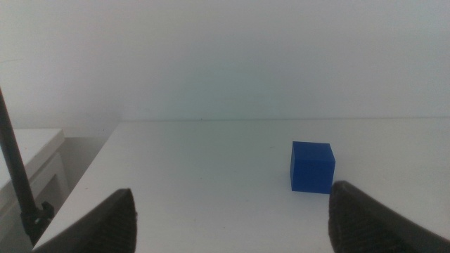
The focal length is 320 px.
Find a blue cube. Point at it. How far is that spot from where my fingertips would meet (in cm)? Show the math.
Where the fingertips would meet: pixel (235, 209), depth ≈ 11.9 cm
Blue cube: pixel (313, 161), depth ≈ 40.6 cm
Ahead = object depth - fingertip depth = 40.6 - 11.9 = 28.7 cm
Right of the fingertips ≈ 10.9 cm
Down from the fingertips ≈ 1.4 cm
Total distance = sqrt(ahead^2 + right^2 + down^2) = sqrt(28.7^2 + 10.9^2 + 1.4^2) = 30.7 cm
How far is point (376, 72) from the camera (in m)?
0.604
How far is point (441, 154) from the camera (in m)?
0.512
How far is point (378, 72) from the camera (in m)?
0.604
